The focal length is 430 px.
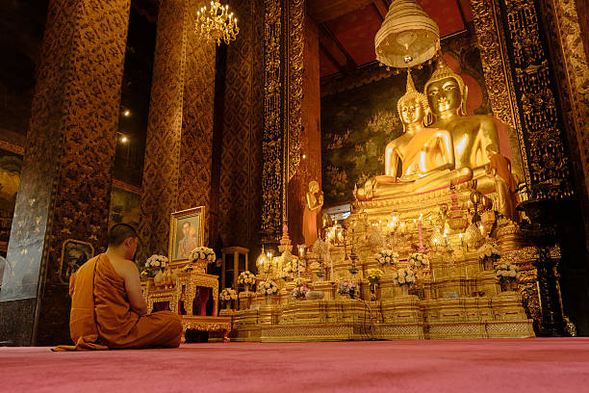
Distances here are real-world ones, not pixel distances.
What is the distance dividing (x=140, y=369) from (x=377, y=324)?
3.49m

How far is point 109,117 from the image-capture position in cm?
599

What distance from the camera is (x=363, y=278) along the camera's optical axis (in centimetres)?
557

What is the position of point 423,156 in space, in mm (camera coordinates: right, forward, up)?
(2481, 8289, 766)

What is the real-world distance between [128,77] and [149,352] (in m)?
8.88

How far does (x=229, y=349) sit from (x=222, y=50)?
824 cm

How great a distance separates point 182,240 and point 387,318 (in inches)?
129

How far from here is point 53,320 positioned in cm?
478

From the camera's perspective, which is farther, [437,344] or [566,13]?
[566,13]

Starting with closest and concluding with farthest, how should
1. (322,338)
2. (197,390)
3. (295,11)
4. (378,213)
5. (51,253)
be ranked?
(197,390)
(322,338)
(51,253)
(378,213)
(295,11)

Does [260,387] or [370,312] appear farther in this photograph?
[370,312]

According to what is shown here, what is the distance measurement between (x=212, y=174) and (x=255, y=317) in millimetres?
4225

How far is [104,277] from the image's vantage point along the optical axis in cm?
296

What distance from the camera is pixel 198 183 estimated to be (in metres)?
7.42

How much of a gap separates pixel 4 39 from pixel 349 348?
8.83m

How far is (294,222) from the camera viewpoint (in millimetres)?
7699

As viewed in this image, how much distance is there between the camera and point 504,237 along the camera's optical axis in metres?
5.61

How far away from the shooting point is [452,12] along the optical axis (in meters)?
10.5

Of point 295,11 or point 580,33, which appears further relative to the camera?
point 295,11

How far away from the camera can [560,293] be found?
4.92 meters

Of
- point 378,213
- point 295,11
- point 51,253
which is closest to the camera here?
point 51,253

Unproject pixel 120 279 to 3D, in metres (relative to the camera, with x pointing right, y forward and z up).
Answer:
(-1.20, 2.99, -0.58)

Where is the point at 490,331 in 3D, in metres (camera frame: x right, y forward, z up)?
(1.94, 4.28, -1.34)
